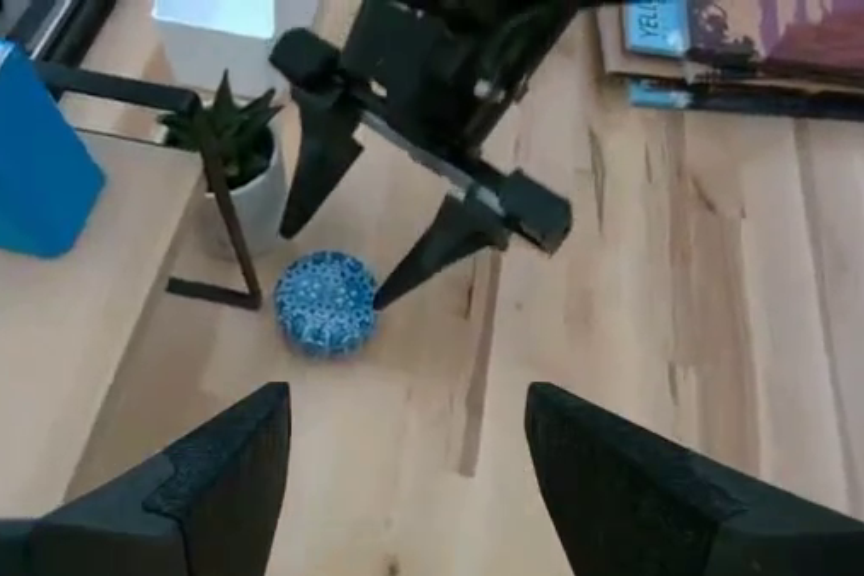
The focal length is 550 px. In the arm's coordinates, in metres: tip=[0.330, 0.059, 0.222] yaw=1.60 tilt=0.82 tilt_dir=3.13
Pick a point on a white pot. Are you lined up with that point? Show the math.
White pot: at (259, 201)
Where the gripper would land, going straight down: (367, 527)
Gap right in the picture ≈ -0.067 m
Gap up in the picture ≈ 0.179 m
Picture right, in the arm's axes = (cos(yaw), sin(yaw)) = (cos(1.60), sin(1.60)) = (-0.029, 1.000)
Picture up, in the arm's axes = (-sin(yaw), cos(yaw)) = (-1.000, -0.029)
Move = gap right * picture right + gap up * picture up = -0.067 * (-0.029, 1.000) + 0.179 * (-1.000, -0.029) = (-0.177, -0.072) m
New position = tip + move = (0.330, 0.059) + (-0.177, -0.072) = (0.153, -0.013) m
Length of the move = sqrt((-0.177)^2 + (-0.072)^2) = 0.191 m
Lined up (within 0.02 m)? 0.191 >= 0.02, so no
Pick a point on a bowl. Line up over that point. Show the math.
Bowl: at (328, 304)
Where the gripper would land, going straight down: (367, 527)
Gap right in the picture ≈ -0.025 m
Gap up in the picture ≈ 0.118 m
Picture right, in the arm's axes = (cos(yaw), sin(yaw)) = (cos(1.60), sin(1.60)) = (-0.029, 1.000)
Picture up, in the arm's axes = (-sin(yaw), cos(yaw)) = (-1.000, -0.029)
Move = gap right * picture right + gap up * picture up = -0.025 * (-0.029, 1.000) + 0.118 * (-1.000, -0.029) = (-0.117, -0.028) m
New position = tip + move = (0.330, 0.059) + (-0.117, -0.028) = (0.213, 0.031) m
Length of the move = sqrt((-0.117)^2 + (-0.028)^2) = 0.120 m
Lined up before the move (within 0.02 m)? 0.120 >= 0.02, so no
